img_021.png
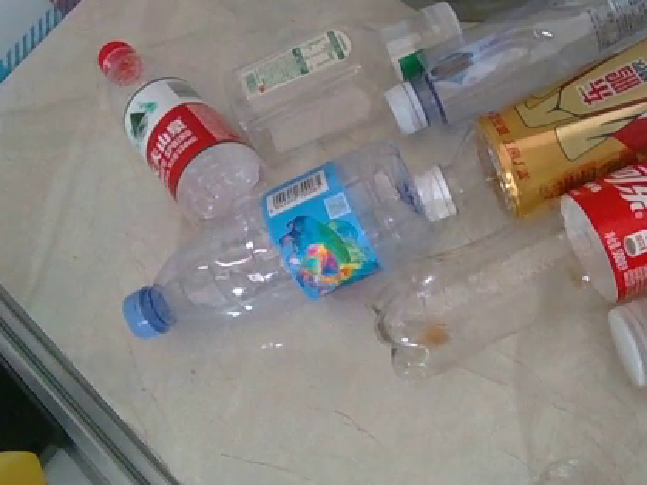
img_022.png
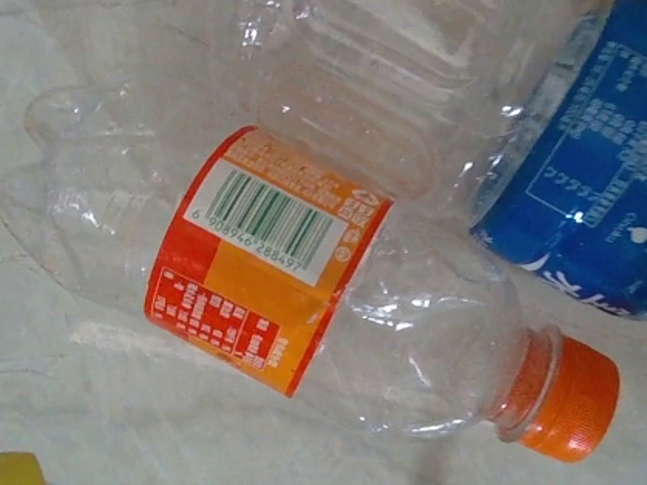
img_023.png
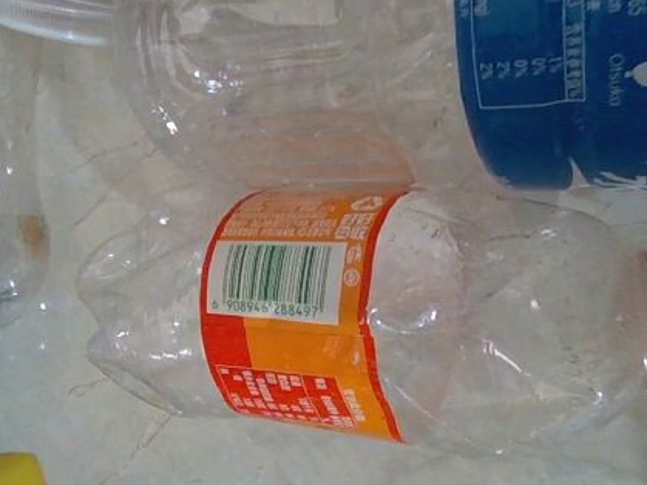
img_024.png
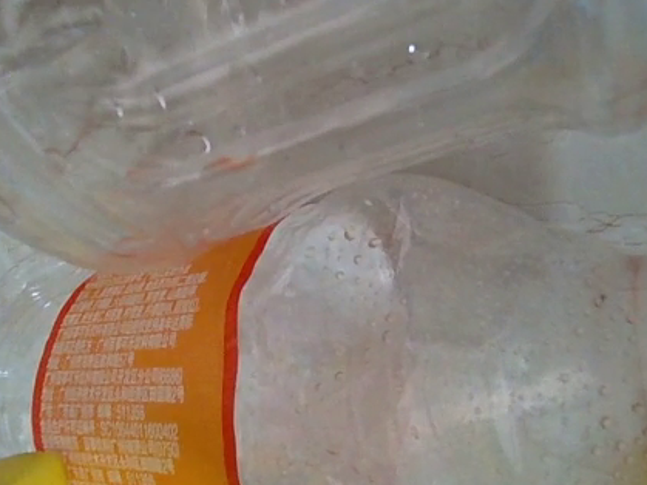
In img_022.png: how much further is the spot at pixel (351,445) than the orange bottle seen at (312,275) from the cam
The spot at pixel (351,445) is 65 millimetres farther back.

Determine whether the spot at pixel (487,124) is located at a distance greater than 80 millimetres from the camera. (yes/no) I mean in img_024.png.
Yes

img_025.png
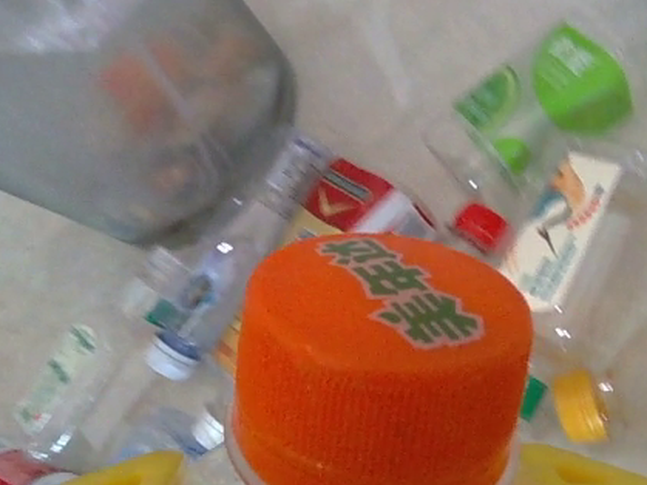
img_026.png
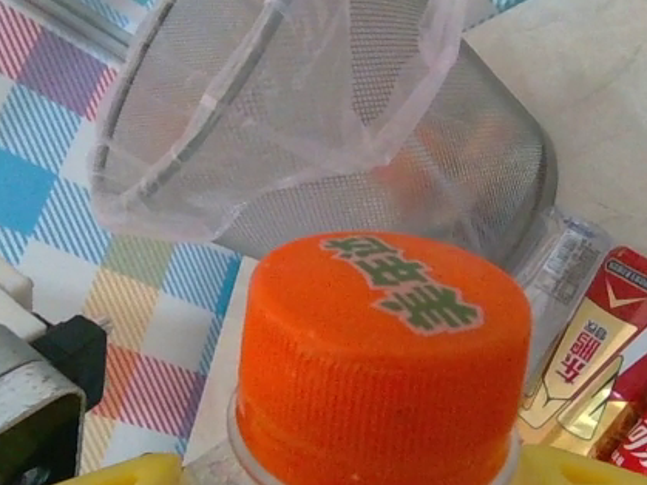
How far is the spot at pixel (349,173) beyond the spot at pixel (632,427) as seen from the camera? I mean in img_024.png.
51 millimetres, approximately.

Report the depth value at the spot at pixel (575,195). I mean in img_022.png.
Maybe 116 millimetres.

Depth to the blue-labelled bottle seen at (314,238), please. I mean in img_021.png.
About 331 millimetres from the camera.

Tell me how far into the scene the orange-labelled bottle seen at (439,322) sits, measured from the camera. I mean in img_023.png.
110 millimetres.

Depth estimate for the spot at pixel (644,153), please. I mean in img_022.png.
It's roughly 111 millimetres from the lens.

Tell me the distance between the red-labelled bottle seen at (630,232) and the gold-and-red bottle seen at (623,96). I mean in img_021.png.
Roughly 76 millimetres in a straight line.

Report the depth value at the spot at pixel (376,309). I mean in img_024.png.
87 millimetres from the camera.

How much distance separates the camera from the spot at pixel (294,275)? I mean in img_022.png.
Somewhere near 131 millimetres.

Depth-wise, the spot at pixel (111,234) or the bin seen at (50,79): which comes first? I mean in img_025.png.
That's the bin seen at (50,79).

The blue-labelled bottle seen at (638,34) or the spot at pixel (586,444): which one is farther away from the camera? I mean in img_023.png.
I think the spot at pixel (586,444).

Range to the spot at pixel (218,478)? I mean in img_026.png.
Roughly 70 millimetres from the viewpoint.

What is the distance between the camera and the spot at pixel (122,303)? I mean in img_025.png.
Somewhere near 427 millimetres.

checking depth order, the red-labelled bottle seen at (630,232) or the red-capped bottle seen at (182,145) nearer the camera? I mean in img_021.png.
The red-labelled bottle is the nearer one.

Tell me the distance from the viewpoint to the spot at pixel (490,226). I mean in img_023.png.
108 millimetres.

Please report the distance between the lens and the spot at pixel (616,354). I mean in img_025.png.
Its depth is about 290 millimetres.

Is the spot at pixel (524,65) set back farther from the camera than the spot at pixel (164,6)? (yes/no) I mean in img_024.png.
No

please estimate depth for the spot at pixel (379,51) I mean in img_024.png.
It's about 113 millimetres away.

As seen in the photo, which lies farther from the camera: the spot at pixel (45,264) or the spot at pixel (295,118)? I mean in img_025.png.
The spot at pixel (45,264) is more distant.

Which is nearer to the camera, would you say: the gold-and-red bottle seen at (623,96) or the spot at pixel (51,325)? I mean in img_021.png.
It looks like the gold-and-red bottle seen at (623,96) is nearer.

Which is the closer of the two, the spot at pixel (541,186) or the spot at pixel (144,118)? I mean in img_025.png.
That would be the spot at pixel (541,186).

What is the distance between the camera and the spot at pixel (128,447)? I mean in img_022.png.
211 millimetres, roughly.

